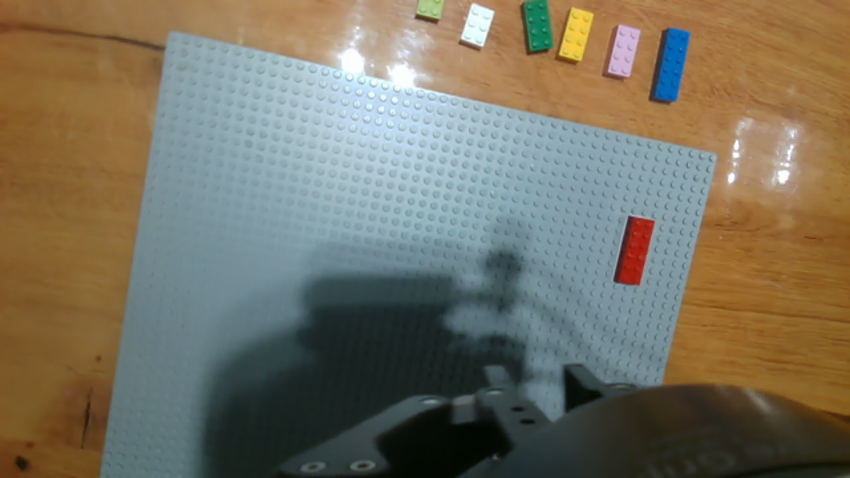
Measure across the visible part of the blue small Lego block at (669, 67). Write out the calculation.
Real span ≈ 4.8 cm
Edges: (663, 101), (677, 29)
Apparent span = √((677 - 663)² + (101 - 29)²) = 73 px
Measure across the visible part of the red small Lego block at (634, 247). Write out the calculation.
Real span ≈ 4.7 cm
Edges: (626, 283), (641, 218)
Apparent span = √((641 - 626)² + (283 - 218)²) = 67 px
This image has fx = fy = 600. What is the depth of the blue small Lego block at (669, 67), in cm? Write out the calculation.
Depth = focal length × real span / apparent span = 600 × 4.8 / 73 = 39.5 cm
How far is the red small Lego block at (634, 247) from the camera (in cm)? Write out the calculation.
Depth = focal length × real span / apparent span = 600 × 4.7 / 67 = 42.1 cm
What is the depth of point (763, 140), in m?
0.442
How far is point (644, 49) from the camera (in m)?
0.422
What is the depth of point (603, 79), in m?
0.421
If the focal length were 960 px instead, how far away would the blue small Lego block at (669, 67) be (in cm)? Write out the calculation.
Depth = focal length × real span / apparent span = 960 × 4.8 / 73 = 63.1 cm
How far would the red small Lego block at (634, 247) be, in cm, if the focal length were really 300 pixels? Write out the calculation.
Depth = focal length × real span / apparent span = 300 × 4.7 / 67 = 21.0 cm
